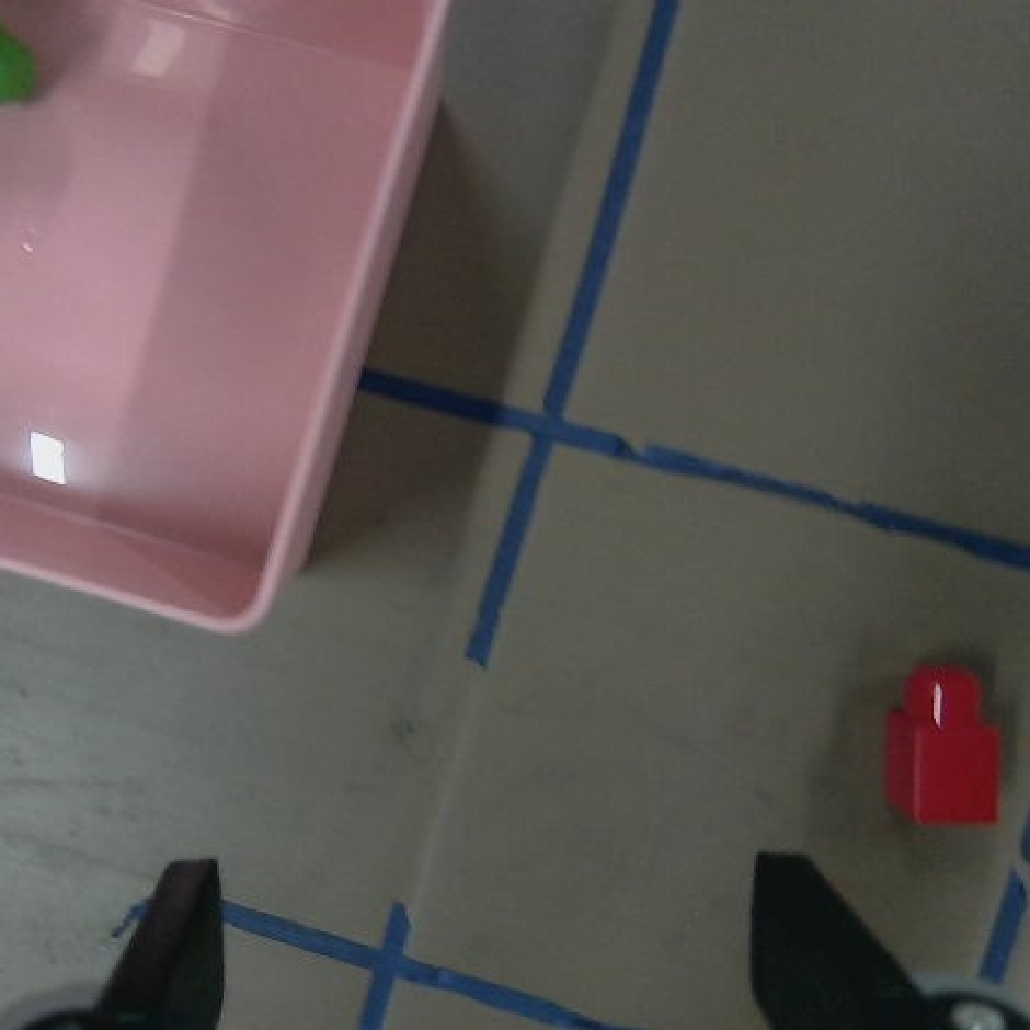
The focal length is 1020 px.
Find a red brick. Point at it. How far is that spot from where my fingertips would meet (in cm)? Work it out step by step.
Where the fingertips would meet: pixel (482, 892), depth ≈ 16.0 cm
Red brick: pixel (945, 752), depth ≈ 38.4 cm
Forward = object depth - fingertip depth = 38.4 - 16.0 = 22.4 cm
Right of the fingertips ≈ 19.1 cm
Down from the fingertips ≈ 2.8 cm
Straight-line distance = √(forward² + right² + down²) = √(22.4² + 19.1² + 2.8²) = 29.6 cm
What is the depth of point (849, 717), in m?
0.417
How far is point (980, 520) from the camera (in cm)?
41.2
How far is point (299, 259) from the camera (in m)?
0.431
